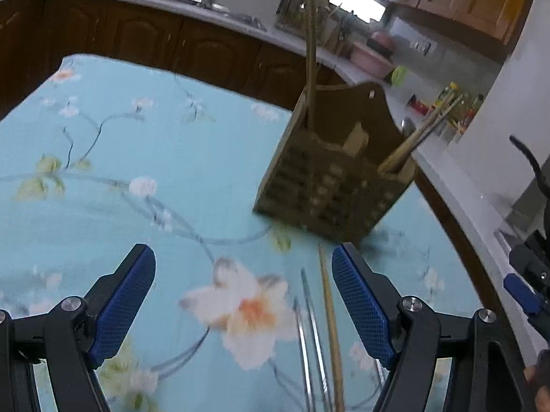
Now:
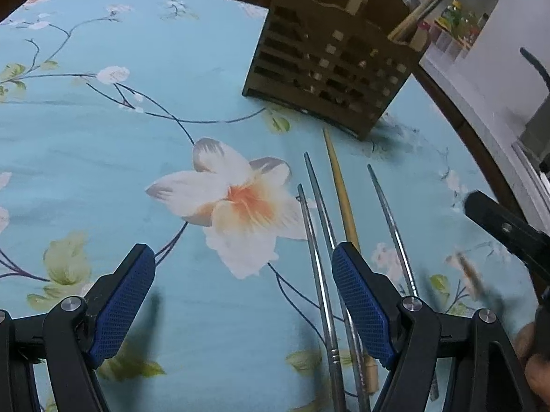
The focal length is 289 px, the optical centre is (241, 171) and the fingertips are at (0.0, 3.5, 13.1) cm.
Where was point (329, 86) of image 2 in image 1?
[326, 210]
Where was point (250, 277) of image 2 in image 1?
[253, 369]
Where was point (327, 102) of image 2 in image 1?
[324, 223]
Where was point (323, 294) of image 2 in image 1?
[308, 381]
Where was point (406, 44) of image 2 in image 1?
[394, 178]
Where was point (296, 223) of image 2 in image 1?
[291, 328]
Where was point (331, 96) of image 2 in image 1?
[328, 218]
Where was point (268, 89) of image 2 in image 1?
[275, 210]
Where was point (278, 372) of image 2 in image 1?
out of view
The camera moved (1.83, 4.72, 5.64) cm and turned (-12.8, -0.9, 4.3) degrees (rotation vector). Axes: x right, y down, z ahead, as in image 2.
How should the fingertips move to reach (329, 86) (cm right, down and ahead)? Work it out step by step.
In image 1: (326, 210)
Lens distortion: too large to triangulate
Depth ≈ 25.9 cm
Right of the camera ≈ 8.4 cm
Down from the camera ≈ -8.1 cm
Offset = (right, down, depth) - fingertips = (8.4, -8.1, 25.9) - (0.0, 3.5, 13.1) = (8.4, -11.6, 12.8) cm
Between the fingers? no
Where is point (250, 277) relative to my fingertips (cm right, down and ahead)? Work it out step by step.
In image 1: (253, 369)
Lens distortion: too large to triangulate
Depth ≈ 16.0 cm
Right of the camera ≈ 0.5 cm
Down from the camera ≈ 6.1 cm
Offset = (right, down, depth) - fingertips = (0.5, 6.1, 16.0) - (0.0, 3.5, 13.1) = (0.5, 2.6, 2.9) cm
Between the fingers? no
